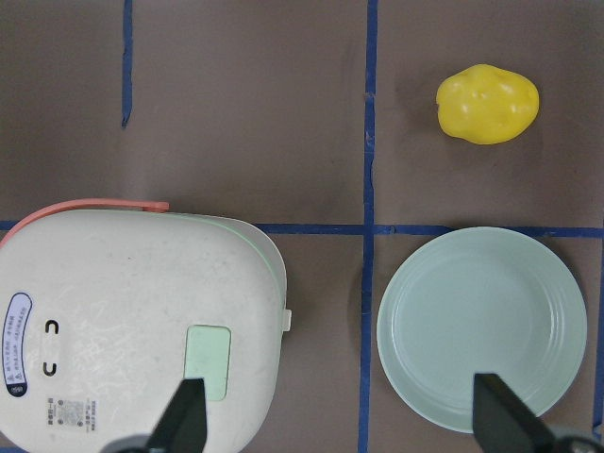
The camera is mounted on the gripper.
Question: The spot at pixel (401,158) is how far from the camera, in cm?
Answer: 43.6 cm

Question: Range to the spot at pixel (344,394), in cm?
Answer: 44.7 cm

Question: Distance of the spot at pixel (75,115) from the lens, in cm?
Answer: 44.0 cm

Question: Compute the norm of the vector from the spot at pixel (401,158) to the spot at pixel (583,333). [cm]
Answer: 24.3 cm

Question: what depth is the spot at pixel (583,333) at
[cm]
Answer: 41.7 cm

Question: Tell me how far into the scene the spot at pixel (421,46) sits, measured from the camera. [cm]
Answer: 43.1 cm

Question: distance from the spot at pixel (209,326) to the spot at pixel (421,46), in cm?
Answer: 33.8 cm

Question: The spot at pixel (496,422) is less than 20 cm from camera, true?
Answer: yes

